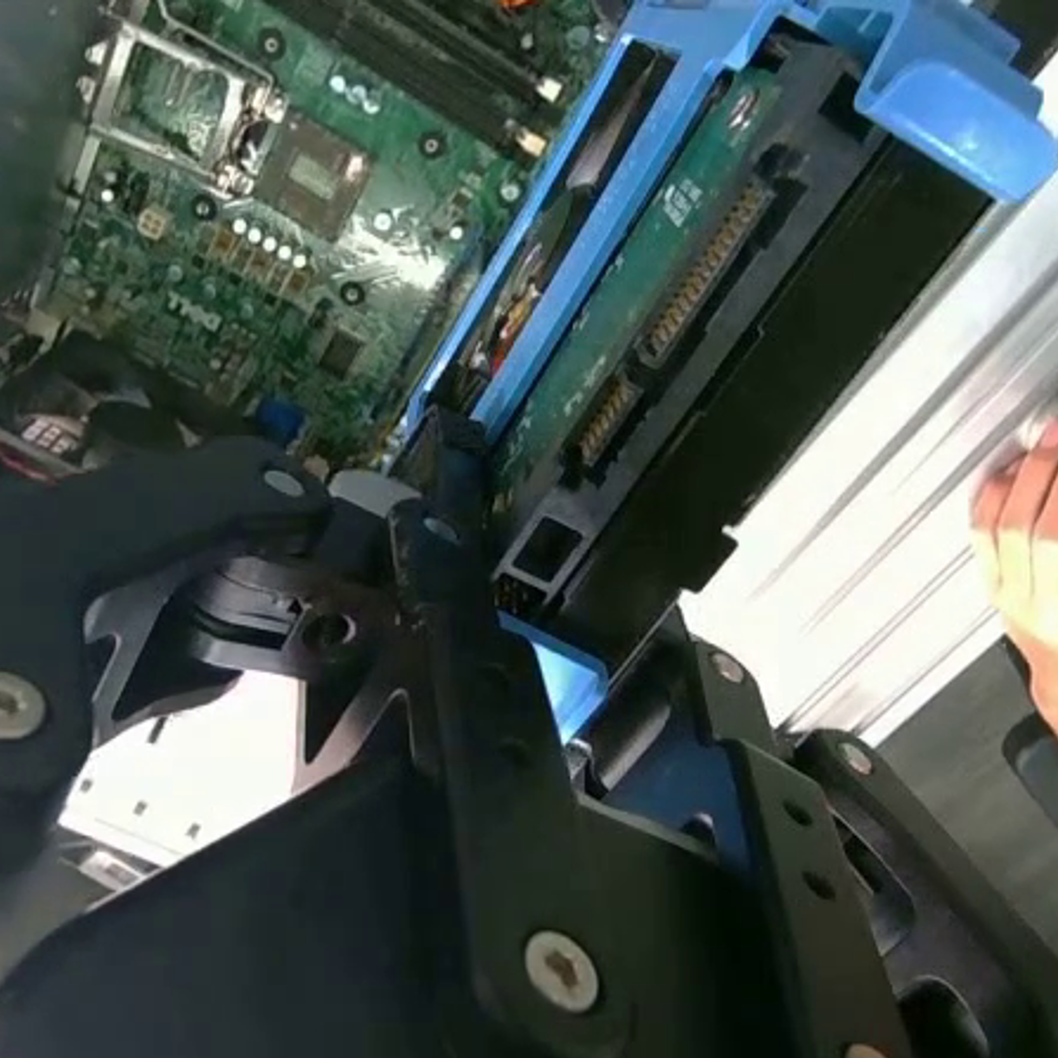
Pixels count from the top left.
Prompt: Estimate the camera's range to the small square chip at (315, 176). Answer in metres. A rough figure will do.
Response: 0.40 m.

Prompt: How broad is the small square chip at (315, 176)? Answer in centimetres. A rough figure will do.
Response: 4 cm.

